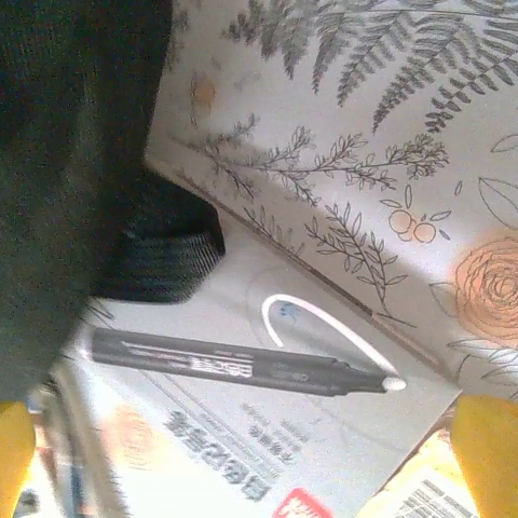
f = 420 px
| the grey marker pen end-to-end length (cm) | 12.1 |
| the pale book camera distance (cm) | 15.6 |
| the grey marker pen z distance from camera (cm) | 15.5 |
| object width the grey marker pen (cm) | 1.3 |
